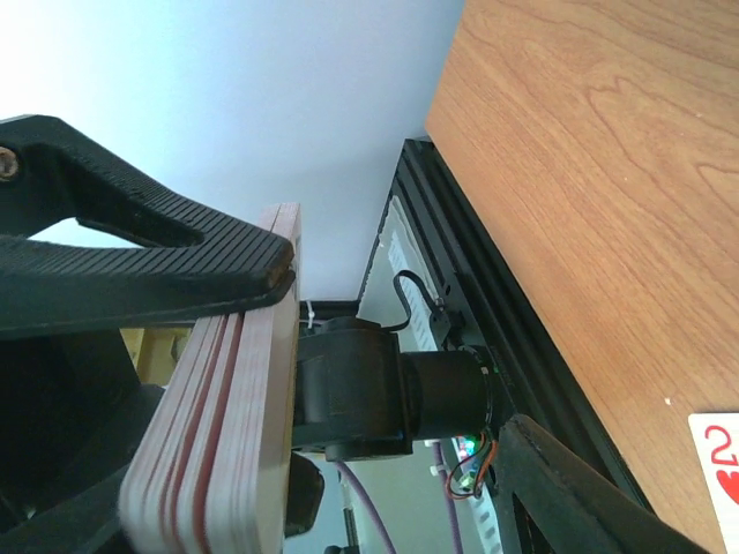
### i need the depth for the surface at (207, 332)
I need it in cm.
The surface at (207, 332) appears at a camera distance of 6.8 cm.

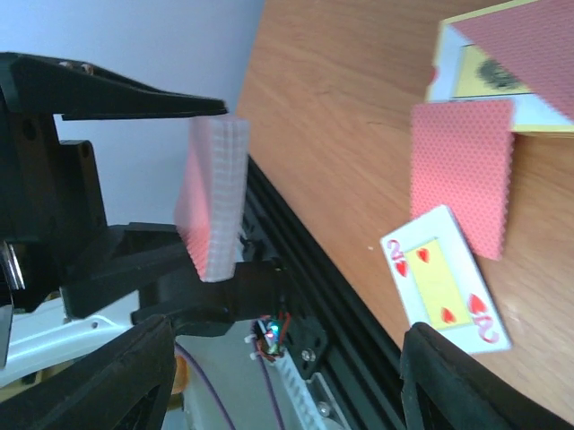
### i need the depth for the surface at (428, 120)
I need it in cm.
The surface at (428, 120) appears at a camera distance of 21.7 cm.

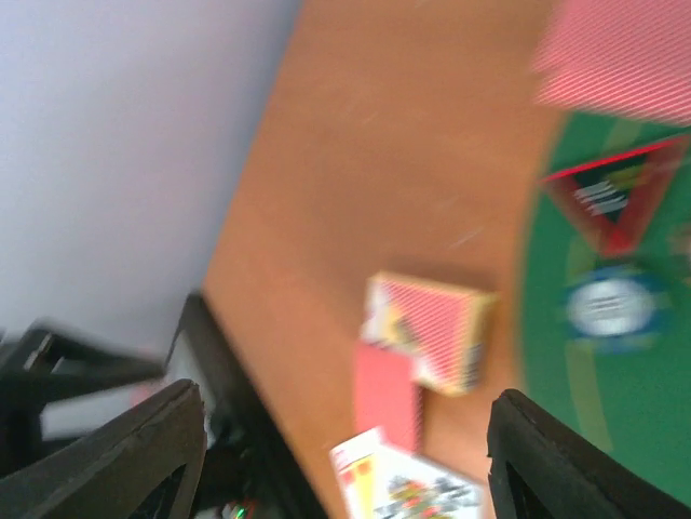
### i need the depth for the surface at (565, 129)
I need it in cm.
The surface at (565, 129) appears at a camera distance of 24.7 cm.

